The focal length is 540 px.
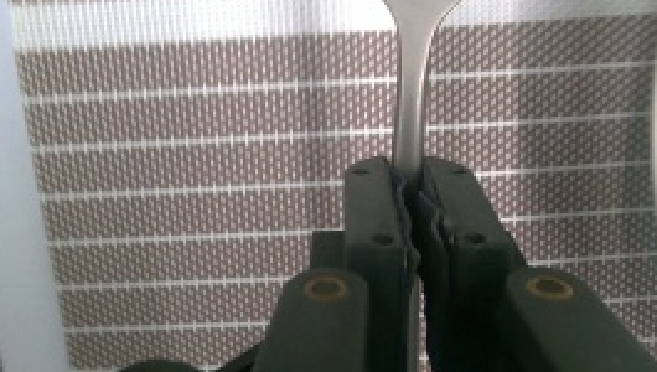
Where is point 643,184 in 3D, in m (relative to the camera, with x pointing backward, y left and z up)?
(-0.137, -0.083, 0.000)

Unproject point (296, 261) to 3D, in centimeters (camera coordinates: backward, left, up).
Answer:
(-14.6, 0.8, -2.0)

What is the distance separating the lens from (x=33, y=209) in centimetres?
14.6

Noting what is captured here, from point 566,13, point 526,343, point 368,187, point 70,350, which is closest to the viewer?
point 526,343

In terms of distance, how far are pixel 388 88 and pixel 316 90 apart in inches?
0.71

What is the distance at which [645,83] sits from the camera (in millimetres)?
131

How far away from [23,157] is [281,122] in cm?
6.7

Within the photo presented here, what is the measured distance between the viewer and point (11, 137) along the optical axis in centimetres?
14.1

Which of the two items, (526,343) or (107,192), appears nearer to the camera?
(526,343)

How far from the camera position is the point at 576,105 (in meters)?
0.133

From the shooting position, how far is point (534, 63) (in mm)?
131

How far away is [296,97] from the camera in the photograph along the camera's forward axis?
0.135 metres

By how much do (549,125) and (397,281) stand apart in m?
0.080

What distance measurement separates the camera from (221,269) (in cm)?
14.8

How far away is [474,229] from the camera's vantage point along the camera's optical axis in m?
0.079

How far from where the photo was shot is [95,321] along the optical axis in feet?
0.503

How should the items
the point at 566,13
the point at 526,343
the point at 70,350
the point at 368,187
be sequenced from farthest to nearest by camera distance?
the point at 70,350 > the point at 566,13 > the point at 368,187 > the point at 526,343

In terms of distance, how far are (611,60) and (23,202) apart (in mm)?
155

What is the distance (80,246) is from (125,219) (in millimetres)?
15

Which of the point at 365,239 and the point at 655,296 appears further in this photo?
the point at 655,296

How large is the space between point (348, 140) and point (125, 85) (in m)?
0.057

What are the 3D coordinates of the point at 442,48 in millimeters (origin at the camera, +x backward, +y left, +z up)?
(-131, -28, 34)

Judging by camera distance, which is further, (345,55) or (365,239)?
(345,55)
